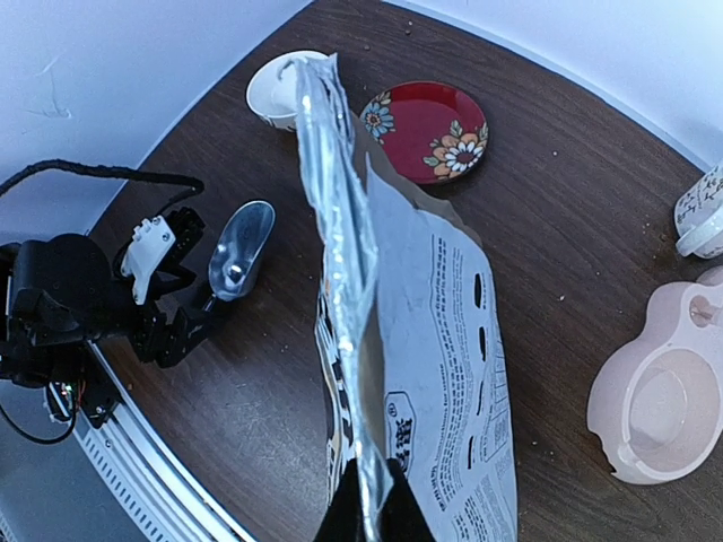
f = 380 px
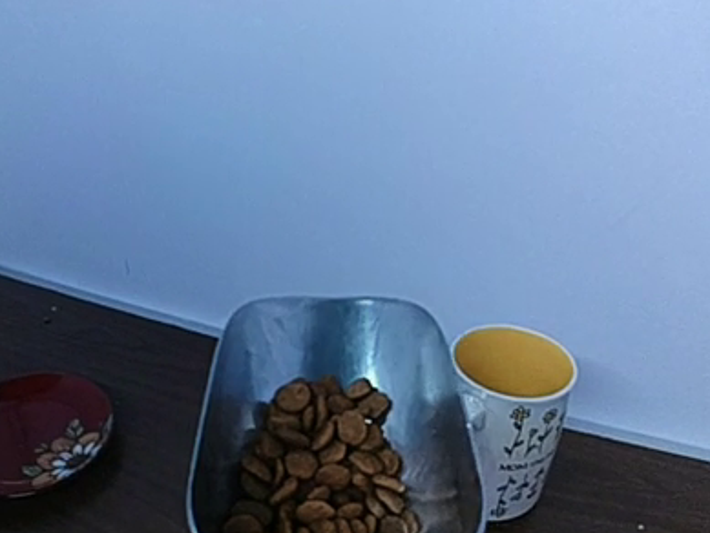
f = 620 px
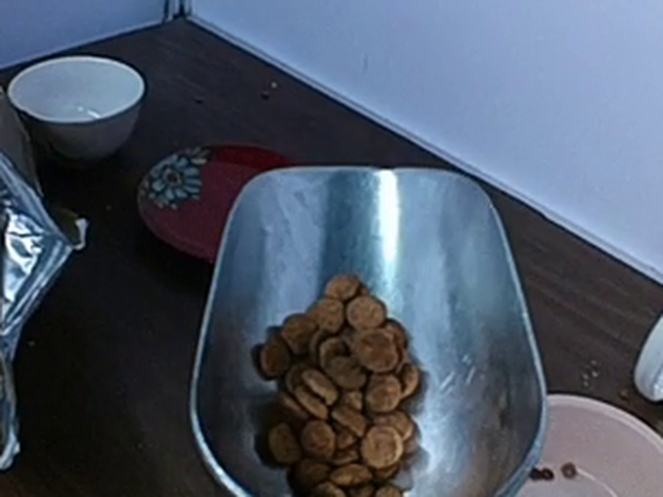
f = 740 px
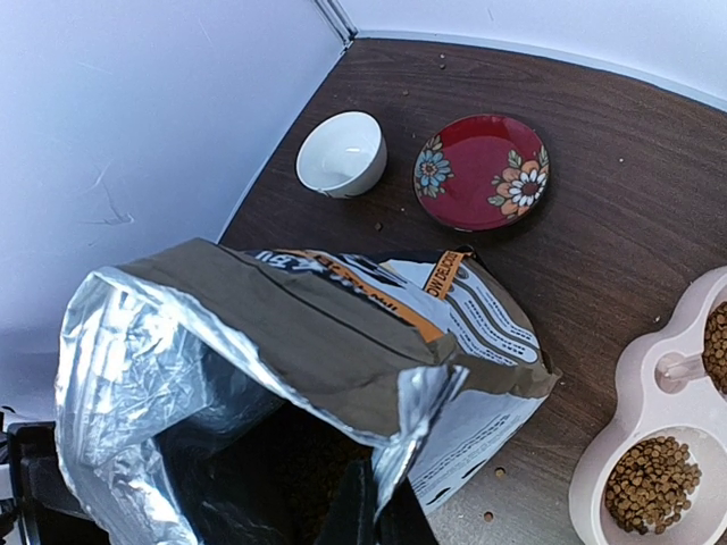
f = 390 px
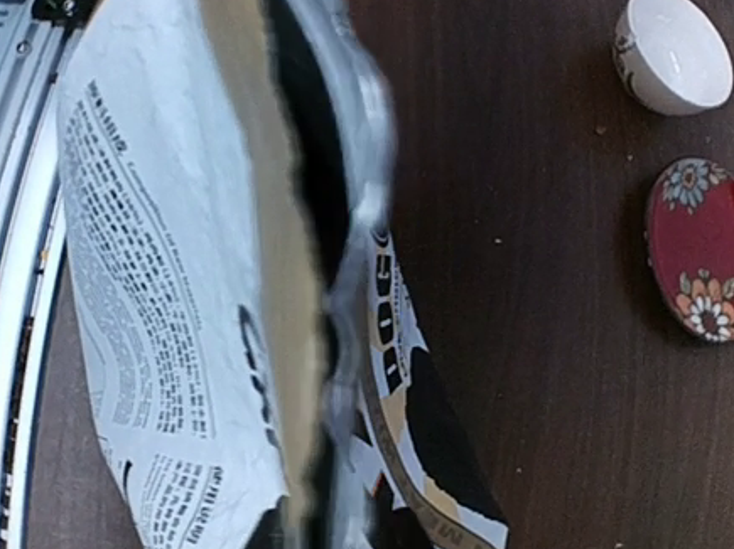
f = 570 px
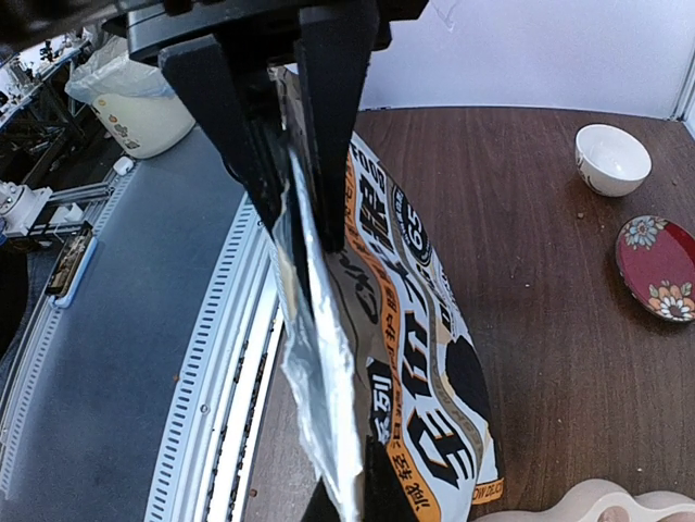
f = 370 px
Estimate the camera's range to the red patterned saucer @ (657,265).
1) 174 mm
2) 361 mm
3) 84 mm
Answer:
2) 361 mm
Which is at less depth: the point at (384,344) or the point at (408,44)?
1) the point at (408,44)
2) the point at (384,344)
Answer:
2) the point at (384,344)
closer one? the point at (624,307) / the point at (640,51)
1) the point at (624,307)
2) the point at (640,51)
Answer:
1) the point at (624,307)
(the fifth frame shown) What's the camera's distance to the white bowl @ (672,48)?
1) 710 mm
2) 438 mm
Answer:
2) 438 mm
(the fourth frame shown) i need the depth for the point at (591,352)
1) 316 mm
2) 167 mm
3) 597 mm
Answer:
1) 316 mm
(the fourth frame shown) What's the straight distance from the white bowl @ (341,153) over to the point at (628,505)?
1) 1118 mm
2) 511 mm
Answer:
2) 511 mm
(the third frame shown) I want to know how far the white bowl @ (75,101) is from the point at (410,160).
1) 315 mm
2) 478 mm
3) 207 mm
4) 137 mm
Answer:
1) 315 mm
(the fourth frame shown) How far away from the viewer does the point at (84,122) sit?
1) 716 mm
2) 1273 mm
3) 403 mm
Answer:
3) 403 mm
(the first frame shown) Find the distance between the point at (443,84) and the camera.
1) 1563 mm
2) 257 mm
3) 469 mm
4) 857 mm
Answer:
3) 469 mm
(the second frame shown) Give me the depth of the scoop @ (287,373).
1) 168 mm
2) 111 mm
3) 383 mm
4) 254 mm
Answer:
1) 168 mm
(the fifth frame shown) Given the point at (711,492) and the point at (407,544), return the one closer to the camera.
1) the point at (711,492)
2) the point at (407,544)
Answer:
2) the point at (407,544)
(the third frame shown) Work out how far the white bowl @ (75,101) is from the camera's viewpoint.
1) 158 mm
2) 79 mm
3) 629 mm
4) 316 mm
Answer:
3) 629 mm
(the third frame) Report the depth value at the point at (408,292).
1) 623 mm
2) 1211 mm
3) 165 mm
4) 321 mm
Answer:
3) 165 mm
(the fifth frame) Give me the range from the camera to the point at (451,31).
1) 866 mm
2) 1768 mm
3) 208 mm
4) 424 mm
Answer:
4) 424 mm
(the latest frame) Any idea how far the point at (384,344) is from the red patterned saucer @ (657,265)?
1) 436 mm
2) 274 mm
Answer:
1) 436 mm
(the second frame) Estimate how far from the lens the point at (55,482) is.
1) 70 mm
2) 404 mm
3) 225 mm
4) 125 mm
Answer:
2) 404 mm
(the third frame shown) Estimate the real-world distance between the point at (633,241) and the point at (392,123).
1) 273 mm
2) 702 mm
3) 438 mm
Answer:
1) 273 mm
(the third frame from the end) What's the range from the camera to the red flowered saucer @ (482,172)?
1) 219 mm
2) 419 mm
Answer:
2) 419 mm
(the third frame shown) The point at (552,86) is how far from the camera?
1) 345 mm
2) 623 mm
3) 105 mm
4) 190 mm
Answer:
2) 623 mm
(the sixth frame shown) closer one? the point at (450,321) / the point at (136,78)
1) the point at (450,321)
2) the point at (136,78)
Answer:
1) the point at (450,321)
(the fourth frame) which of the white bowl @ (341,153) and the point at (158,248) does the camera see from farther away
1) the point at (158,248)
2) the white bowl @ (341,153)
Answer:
1) the point at (158,248)
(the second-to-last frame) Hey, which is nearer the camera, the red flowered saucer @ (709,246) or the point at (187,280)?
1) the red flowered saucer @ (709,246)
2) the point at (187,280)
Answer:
2) the point at (187,280)
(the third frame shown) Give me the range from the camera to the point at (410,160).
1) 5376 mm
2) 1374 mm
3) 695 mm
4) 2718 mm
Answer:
3) 695 mm
